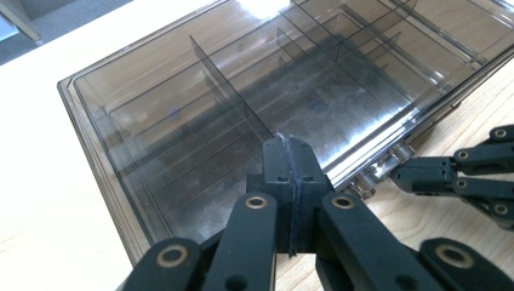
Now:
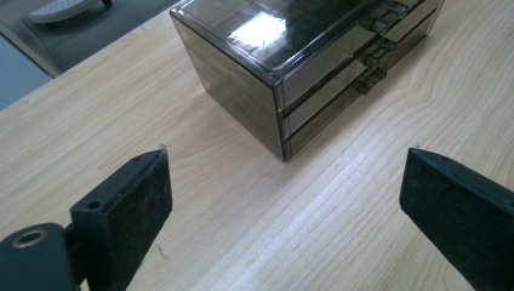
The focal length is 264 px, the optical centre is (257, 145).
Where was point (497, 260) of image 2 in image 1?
on the gripper
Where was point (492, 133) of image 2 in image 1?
out of view
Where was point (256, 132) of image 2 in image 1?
hidden
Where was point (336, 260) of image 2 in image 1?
out of view
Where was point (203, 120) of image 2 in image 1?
hidden
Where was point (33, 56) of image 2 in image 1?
out of view
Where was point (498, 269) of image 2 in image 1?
on the gripper
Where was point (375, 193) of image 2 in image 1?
out of view
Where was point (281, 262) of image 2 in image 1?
out of view
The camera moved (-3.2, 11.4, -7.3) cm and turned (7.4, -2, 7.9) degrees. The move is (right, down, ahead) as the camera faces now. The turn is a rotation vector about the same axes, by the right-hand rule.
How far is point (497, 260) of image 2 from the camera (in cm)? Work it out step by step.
In image 1: it moves with the camera, so can't triangulate
Depth ≈ 6.3 cm
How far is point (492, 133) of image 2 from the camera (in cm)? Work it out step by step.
In image 1: out of view, so can't triangulate
Depth ≈ 23.4 cm
